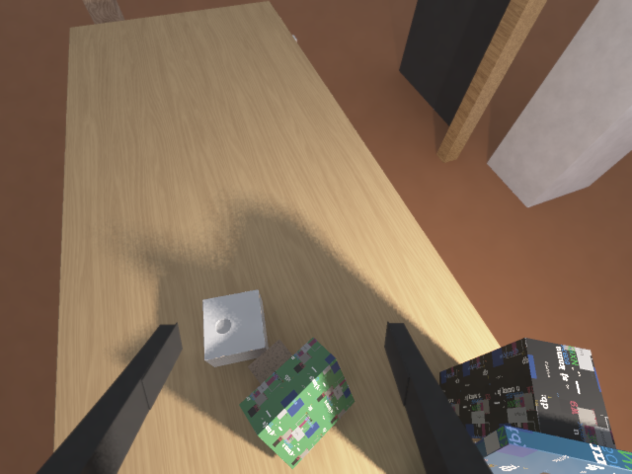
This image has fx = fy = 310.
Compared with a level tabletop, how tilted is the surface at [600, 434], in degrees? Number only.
0
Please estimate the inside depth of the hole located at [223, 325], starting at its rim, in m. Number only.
0.007
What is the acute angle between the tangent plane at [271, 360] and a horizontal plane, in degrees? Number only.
0
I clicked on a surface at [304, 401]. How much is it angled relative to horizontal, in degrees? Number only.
64
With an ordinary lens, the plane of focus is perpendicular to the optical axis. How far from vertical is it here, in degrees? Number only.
58
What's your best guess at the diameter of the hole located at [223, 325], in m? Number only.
0.022
